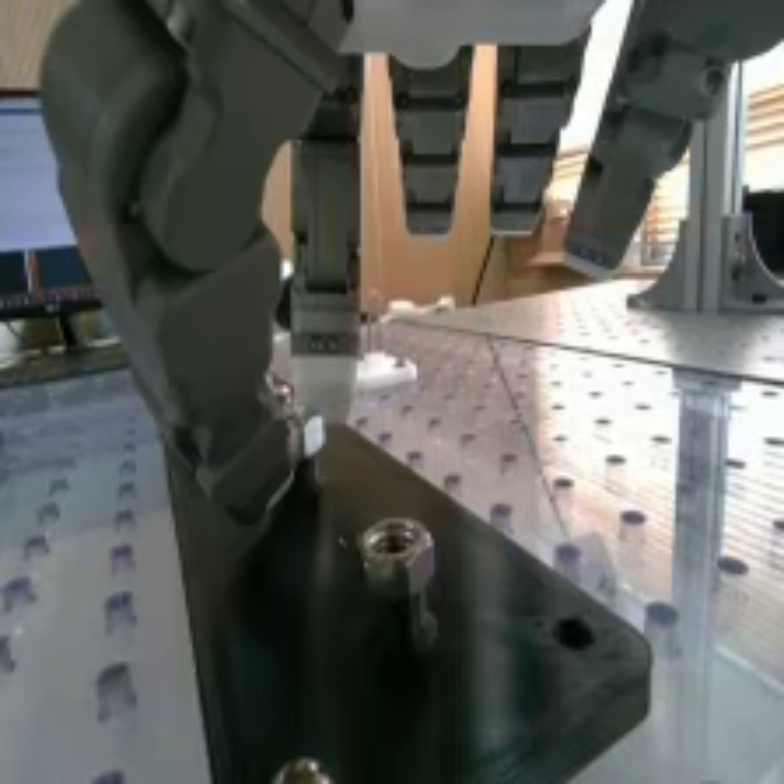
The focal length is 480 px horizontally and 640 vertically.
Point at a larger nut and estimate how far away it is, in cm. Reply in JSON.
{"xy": [397, 558], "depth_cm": 7.9}
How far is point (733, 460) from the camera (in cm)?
15.2
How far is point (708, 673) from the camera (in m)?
0.082
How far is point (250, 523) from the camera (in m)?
0.127
